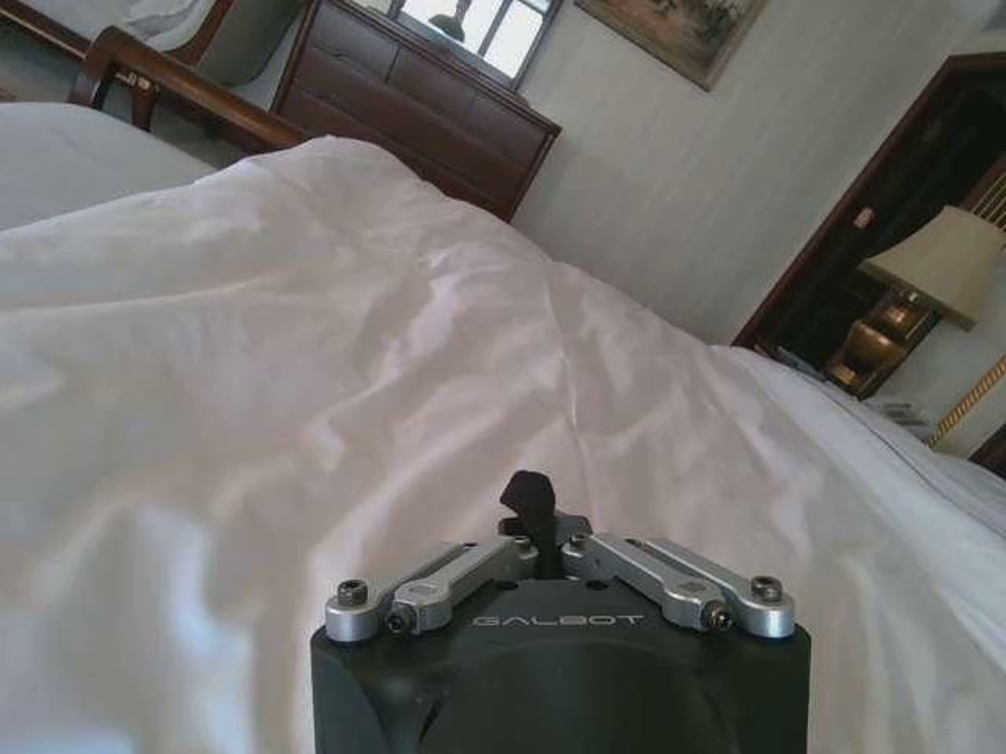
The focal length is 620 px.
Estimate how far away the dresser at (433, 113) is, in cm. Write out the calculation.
Real span ≈ 114.3 cm
Edges: (292, 50), (540, 161)
Apparent span = √((540 - 292)² + (161 - 50)²) = 272 px
Depth = focal length × real span / apparent span = 620 × 114.3 / 272 = 260.5 cm
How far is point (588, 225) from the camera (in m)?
3.42
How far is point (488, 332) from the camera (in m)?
0.74
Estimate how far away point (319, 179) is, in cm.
93.0
